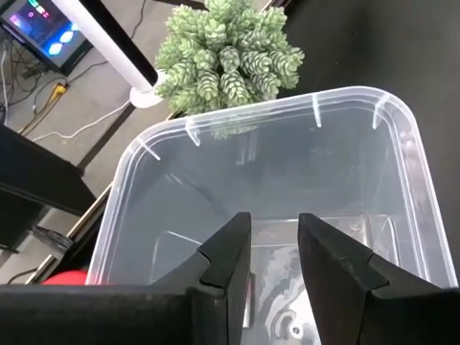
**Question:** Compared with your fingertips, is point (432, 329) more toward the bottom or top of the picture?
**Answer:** bottom

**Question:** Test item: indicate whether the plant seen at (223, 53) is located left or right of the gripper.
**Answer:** left

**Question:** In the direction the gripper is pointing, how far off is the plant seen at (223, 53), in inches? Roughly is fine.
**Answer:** 8 in

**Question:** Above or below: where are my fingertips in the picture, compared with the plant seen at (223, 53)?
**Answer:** below

